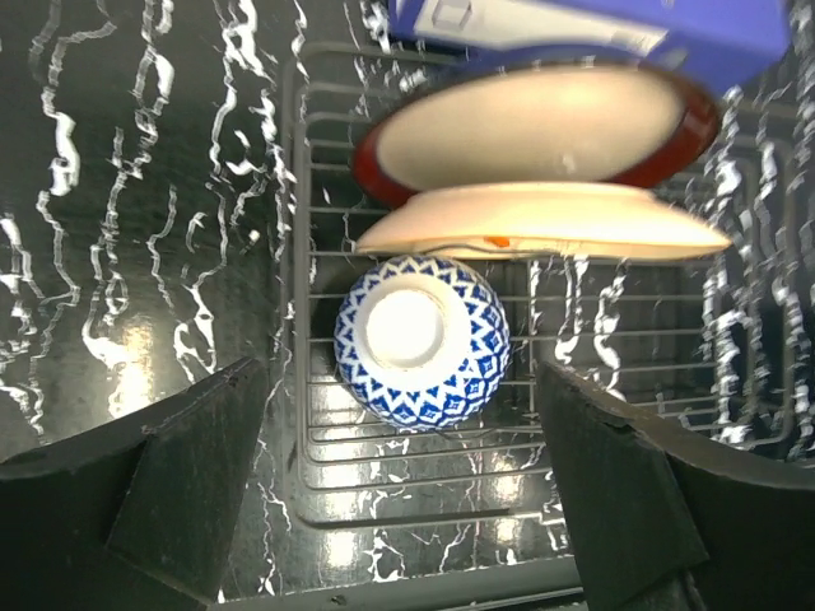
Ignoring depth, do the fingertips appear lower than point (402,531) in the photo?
No
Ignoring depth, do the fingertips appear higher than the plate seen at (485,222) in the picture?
No
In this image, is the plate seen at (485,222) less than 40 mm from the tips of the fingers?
No
